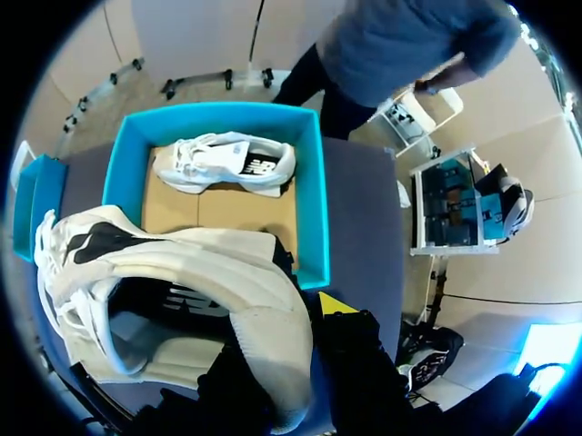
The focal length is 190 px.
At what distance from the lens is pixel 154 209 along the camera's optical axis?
1.040 ft

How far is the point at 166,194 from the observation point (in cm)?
32.9

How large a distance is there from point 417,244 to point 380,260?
124.5 centimetres

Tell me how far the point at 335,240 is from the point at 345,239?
0.027 m

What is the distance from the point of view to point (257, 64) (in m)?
1.100

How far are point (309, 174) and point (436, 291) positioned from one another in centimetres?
202.3

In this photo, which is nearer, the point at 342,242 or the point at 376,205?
the point at 342,242

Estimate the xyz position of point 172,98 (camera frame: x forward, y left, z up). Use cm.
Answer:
(101.6, 105.5, 100.1)

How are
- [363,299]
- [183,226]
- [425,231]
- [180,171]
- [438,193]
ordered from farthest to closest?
[425,231] > [438,193] > [363,299] > [183,226] > [180,171]

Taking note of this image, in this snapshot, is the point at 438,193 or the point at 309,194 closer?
the point at 309,194

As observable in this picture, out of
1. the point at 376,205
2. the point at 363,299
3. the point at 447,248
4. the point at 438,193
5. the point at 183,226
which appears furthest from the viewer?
the point at 438,193

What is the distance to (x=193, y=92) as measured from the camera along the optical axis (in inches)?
42.25

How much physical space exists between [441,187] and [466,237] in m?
0.484

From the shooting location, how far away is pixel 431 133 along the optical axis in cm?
160.9

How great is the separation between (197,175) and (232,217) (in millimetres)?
114

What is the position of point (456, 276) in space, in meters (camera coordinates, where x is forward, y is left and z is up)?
(1.385, -1.501, -0.524)

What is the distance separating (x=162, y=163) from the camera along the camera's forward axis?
276 mm

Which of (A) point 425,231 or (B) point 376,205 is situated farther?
(A) point 425,231

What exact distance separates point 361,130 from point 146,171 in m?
1.614

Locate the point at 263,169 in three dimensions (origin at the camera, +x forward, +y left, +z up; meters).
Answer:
(0.355, 0.078, 0.104)

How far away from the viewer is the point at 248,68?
1126 mm

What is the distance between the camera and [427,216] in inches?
55.13

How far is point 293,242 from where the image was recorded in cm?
40.6
